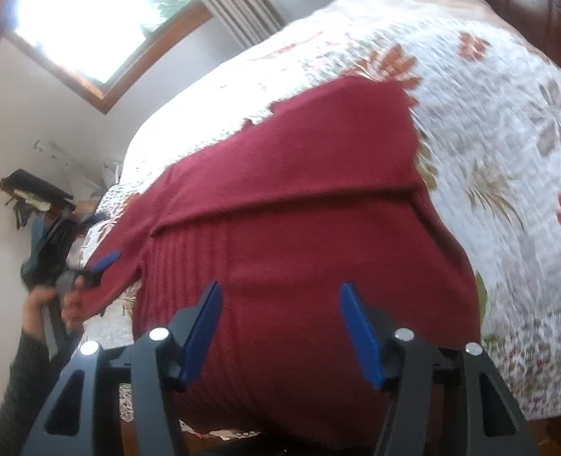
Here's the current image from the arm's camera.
- the red sweater at (301, 222) distance from viewpoint: 0.234 metres
- viewer distance to the point at (202, 100): 1.080 metres
- depth at the point at (216, 34): 1.433 metres
- z offset the point at (432, 191) from the point at (384, 274): 0.053 metres
- closer to camera (the point at (443, 108) vs the point at (493, 177)): the point at (493, 177)
